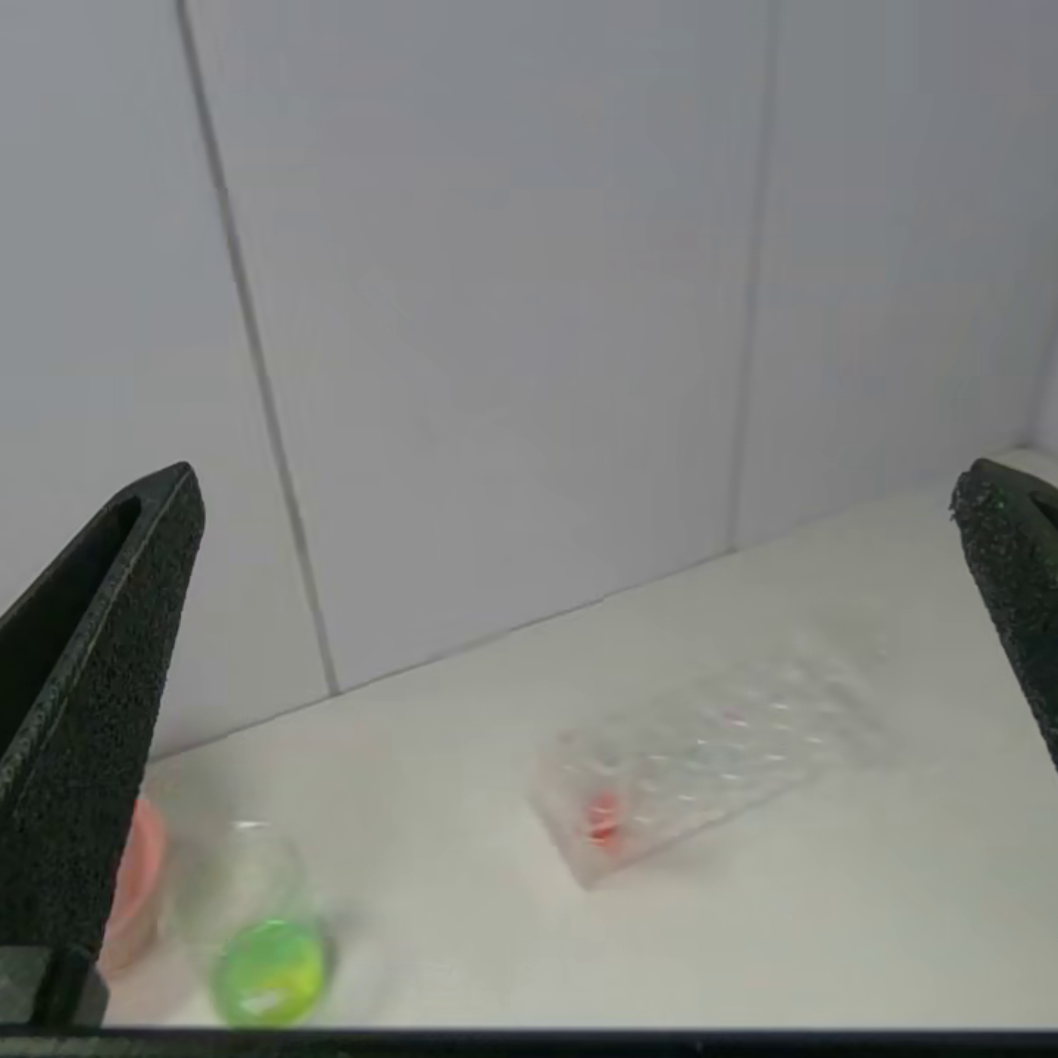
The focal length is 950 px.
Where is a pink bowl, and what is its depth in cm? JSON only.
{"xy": [140, 923], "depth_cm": 60.9}
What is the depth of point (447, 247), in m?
0.63
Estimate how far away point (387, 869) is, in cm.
66.4
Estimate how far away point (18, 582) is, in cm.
62.2
